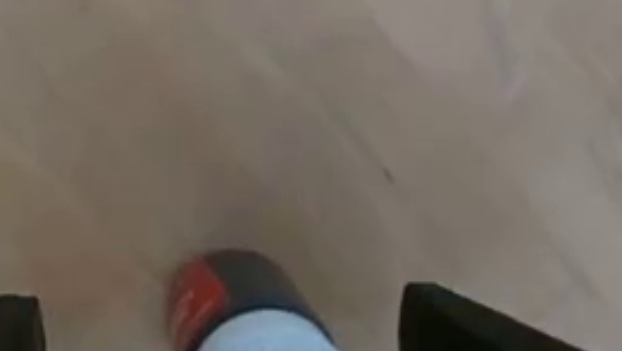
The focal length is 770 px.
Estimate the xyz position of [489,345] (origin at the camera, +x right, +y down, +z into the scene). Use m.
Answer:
(0.019, 0.018, 0.089)

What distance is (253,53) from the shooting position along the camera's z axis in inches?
4.27

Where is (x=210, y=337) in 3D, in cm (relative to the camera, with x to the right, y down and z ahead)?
(-1.1, 1.8, 8.4)

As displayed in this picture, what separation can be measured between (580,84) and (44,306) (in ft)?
0.28

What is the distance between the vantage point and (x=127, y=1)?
102mm

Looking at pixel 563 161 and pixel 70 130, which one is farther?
pixel 563 161

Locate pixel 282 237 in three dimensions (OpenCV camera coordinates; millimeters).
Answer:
(-5, 9, 115)

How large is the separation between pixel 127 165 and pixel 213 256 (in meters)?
0.02

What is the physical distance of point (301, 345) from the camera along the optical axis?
0.08 metres

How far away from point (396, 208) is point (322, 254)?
13 millimetres

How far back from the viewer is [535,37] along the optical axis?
12.1 centimetres

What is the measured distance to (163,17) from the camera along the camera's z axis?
0.10m

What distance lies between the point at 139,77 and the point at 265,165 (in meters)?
0.02

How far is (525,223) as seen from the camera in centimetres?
12.6

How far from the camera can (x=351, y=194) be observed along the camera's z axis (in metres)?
0.12

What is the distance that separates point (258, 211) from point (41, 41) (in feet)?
0.13

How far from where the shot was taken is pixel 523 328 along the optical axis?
0.315 feet

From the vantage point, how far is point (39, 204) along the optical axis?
0.10m

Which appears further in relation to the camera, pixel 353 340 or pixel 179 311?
pixel 353 340
